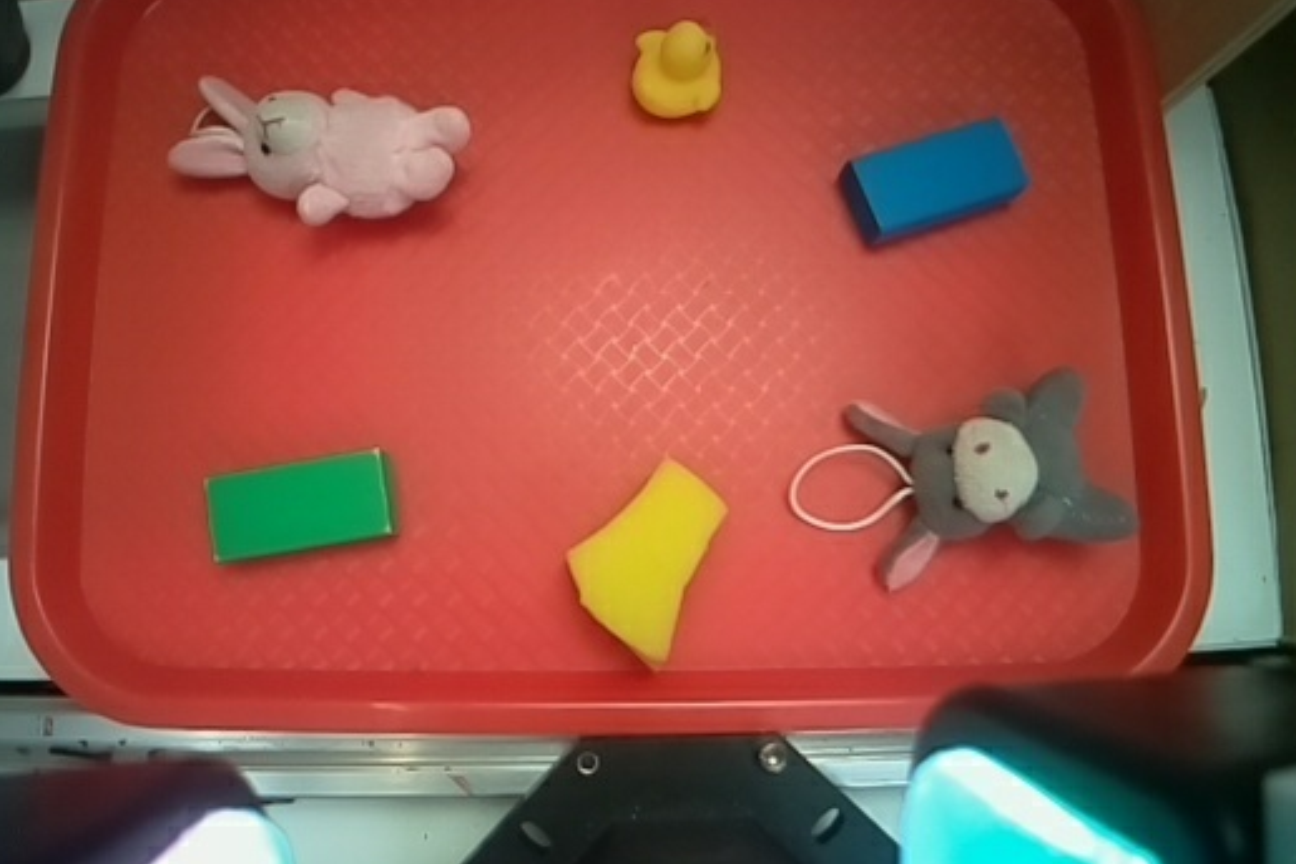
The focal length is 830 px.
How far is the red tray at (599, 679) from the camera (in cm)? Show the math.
True size ≈ 41.3 cm
Opposite edges: (28, 316), (1186, 316)
Apparent size = 1186 - 28 = 1158 px
Distance from the camera = focal length * true size / apparent size = 830 * 41.3 / 1158 = 29.6 cm
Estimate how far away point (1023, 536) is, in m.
0.269
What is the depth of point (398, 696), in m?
0.273
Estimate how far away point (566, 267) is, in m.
0.296
